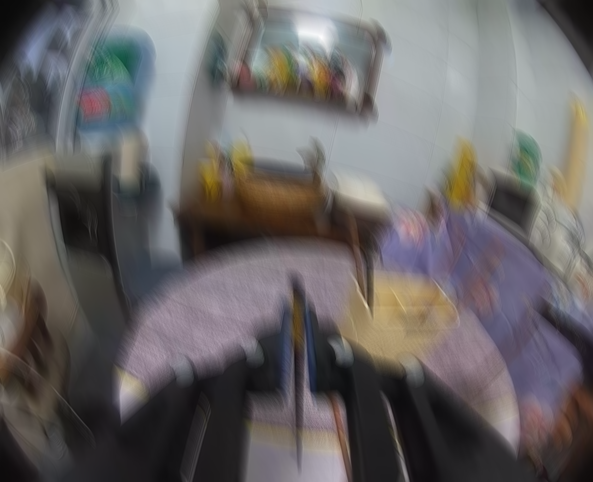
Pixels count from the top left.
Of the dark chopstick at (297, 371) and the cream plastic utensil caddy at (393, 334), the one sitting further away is the cream plastic utensil caddy.
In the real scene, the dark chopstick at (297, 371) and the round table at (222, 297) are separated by 13 inches, point to point.
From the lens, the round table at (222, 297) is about 16 inches away.
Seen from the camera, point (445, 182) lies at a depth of 44 inches.
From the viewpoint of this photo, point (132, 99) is 20 inches away.
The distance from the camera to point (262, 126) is 41 inches.
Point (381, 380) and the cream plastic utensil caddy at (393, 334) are 8 inches apart.
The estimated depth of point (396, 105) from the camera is 39 inches.
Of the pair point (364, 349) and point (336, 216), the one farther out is point (336, 216).
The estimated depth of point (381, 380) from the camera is 2 inches.
